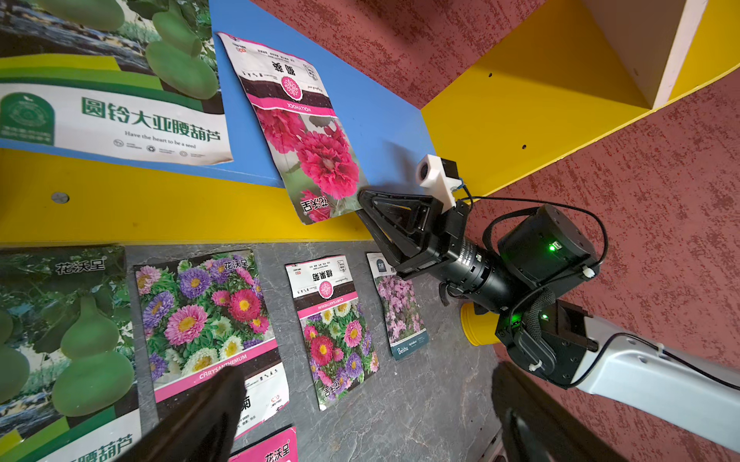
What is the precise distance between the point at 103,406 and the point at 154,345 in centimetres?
4.6

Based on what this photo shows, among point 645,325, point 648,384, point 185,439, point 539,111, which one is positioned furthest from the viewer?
point 645,325

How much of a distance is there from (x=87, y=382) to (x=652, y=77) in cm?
55.7

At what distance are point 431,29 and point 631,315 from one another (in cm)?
69.2

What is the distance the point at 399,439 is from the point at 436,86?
69.0cm

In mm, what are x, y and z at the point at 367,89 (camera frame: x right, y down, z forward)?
(1, -193, 381)

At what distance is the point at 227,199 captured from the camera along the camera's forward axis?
31.8cm

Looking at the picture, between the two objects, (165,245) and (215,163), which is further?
(165,245)

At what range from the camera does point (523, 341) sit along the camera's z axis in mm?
251

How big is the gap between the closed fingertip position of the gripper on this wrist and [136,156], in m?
0.167

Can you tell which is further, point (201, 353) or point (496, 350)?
point (496, 350)

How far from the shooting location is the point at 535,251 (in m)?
0.241

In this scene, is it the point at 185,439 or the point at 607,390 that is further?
the point at 607,390

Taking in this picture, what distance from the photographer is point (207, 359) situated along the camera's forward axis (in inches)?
9.96

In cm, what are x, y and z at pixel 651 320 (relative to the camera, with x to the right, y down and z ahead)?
(58.0, 17.4, 52.9)

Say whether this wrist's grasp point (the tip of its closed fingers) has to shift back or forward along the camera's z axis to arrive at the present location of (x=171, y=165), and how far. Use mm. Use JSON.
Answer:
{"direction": "forward", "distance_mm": 65}

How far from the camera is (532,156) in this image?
37.6 centimetres

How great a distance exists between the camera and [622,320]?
21.94 inches

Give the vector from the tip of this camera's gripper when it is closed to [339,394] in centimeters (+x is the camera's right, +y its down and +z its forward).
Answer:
(-3.6, 14.9, 23.9)

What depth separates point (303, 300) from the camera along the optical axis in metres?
0.346

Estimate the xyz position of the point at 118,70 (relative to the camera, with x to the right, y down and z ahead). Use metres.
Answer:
(-0.147, -0.088, 0.153)

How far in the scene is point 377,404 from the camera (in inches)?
14.58

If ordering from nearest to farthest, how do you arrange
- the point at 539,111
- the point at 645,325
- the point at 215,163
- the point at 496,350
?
1. the point at 215,163
2. the point at 539,111
3. the point at 645,325
4. the point at 496,350

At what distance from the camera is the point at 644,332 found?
0.535 meters

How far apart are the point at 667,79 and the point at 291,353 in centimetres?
46.2

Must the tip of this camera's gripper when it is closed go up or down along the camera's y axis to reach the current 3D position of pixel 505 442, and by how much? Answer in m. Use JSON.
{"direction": "down", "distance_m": 0.017}

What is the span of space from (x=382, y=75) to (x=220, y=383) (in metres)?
0.618
